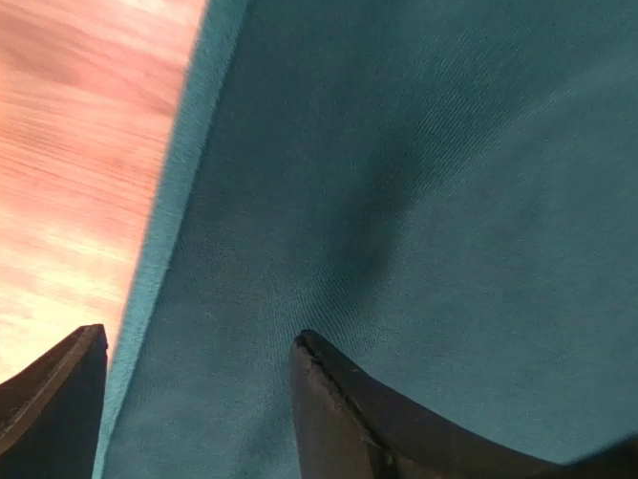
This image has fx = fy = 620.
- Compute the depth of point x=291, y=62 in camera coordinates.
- 0.144m
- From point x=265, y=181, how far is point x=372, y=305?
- 0.047m
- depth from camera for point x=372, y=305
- 0.175m
